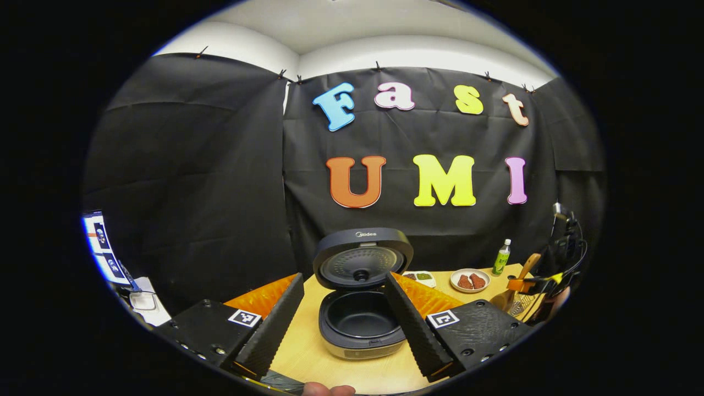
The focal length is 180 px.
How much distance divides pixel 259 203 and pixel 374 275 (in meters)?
0.71

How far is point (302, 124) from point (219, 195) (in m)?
0.66

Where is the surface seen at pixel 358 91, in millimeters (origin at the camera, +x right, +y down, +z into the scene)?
(53, -730, 856)

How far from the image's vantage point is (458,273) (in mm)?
622

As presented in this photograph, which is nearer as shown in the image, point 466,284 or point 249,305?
point 249,305

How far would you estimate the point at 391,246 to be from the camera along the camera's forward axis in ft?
1.01

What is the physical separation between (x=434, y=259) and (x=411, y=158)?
1.984 feet

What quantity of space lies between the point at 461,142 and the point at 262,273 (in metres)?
1.34

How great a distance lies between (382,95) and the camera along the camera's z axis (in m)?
0.83

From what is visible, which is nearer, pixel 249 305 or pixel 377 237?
pixel 249 305

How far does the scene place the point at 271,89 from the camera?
80.9cm

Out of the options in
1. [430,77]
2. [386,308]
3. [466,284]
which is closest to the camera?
[386,308]

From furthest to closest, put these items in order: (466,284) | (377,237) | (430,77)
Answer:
(430,77), (466,284), (377,237)

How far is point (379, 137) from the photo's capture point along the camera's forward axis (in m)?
0.86

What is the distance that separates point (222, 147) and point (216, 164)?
0.10m

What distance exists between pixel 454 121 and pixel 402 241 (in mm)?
847

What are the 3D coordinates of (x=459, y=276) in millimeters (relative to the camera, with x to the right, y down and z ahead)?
(490, 391, 603)

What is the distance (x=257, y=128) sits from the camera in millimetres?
780

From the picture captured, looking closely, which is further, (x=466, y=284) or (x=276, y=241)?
(x=276, y=241)

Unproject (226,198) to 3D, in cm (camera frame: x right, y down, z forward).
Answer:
(-57.0, -0.3, 66.6)

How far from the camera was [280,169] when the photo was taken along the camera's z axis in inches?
37.16

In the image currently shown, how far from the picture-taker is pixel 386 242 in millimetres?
301

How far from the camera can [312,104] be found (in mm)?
934
